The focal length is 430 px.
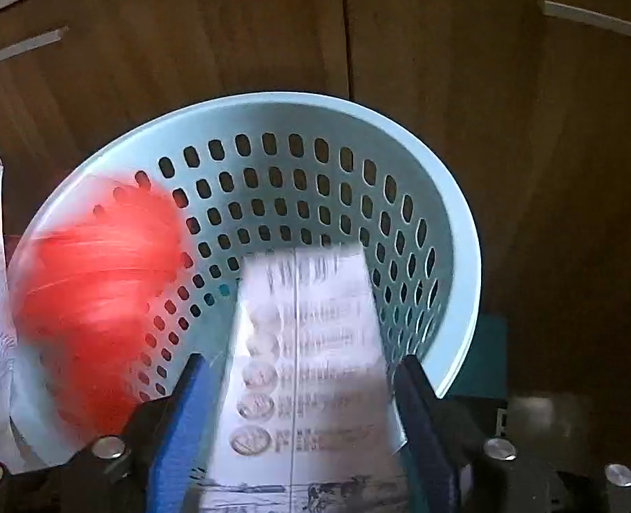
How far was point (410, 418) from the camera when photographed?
0.327 ft

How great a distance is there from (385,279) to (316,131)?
0.391 ft

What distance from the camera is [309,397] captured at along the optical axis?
112mm

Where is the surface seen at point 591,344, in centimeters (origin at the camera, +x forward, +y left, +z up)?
(49.8, -38.9, -12.1)

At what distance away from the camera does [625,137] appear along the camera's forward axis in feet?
0.865

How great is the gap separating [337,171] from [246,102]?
8.1 cm

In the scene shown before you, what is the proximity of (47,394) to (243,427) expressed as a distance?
5.01 inches

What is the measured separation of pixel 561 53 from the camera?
0.231 metres

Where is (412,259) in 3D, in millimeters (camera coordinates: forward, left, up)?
(259, -60, -2)

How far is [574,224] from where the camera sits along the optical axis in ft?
1.148

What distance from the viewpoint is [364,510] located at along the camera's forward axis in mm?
87

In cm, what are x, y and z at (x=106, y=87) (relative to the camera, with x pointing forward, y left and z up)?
(32.1, 18.3, 15.0)

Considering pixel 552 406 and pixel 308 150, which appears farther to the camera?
pixel 552 406

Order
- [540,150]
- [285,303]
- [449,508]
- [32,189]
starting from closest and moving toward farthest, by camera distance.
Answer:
[449,508] → [285,303] → [540,150] → [32,189]

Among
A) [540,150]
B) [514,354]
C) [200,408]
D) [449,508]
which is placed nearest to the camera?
[449,508]

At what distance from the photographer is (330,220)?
13.28 inches

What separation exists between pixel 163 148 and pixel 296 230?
0.131m

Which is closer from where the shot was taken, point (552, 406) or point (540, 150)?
point (540, 150)

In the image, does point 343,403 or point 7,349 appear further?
point 7,349

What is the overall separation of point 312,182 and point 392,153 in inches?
3.42

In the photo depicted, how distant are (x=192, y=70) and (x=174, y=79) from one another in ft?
0.066

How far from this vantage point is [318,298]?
141 mm

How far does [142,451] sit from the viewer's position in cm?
7.6
